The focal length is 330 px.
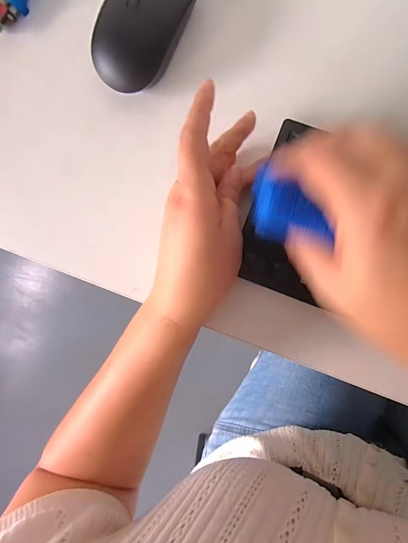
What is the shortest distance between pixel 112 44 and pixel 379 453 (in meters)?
0.50

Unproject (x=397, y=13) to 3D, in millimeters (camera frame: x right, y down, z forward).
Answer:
(153, -199, 260)

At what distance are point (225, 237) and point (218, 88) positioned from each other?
0.474ft

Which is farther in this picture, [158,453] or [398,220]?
[158,453]

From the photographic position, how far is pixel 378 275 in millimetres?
139

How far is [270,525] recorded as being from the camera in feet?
0.66

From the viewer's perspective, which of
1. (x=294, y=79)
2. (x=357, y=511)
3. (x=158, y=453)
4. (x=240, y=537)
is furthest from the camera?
(x=158, y=453)

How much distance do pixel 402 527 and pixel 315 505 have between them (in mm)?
61

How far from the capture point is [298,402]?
43.2 cm

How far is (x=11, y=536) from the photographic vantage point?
0.672ft

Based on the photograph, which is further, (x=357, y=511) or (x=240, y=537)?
(x=357, y=511)

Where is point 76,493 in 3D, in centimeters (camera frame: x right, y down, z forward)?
(-9.7, 17.5, 25.0)

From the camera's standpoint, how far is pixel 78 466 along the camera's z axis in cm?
26.2

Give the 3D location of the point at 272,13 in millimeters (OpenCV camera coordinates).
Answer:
(60, -214, 287)

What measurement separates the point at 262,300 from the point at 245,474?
13.7cm

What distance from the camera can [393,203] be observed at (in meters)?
0.13

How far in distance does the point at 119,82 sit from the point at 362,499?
0.45 metres

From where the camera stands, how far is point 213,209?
0.22 meters

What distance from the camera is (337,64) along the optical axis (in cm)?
27.1

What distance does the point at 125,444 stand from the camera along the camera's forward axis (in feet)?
0.89

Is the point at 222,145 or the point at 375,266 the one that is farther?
the point at 222,145

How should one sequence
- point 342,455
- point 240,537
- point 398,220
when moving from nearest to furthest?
1. point 398,220
2. point 240,537
3. point 342,455

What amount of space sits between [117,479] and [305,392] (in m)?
0.27
